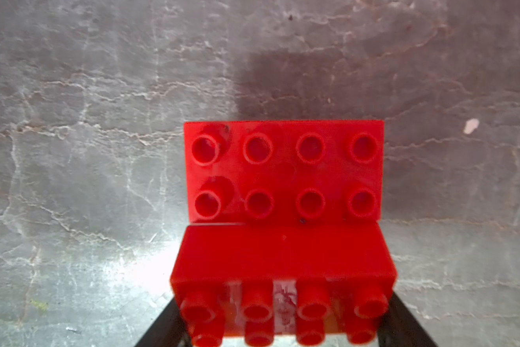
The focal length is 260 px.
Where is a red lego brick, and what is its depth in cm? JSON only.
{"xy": [279, 172], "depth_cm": 8.3}
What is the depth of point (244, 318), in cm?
7.7
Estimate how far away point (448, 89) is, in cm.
11.9
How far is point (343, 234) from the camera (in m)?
0.085
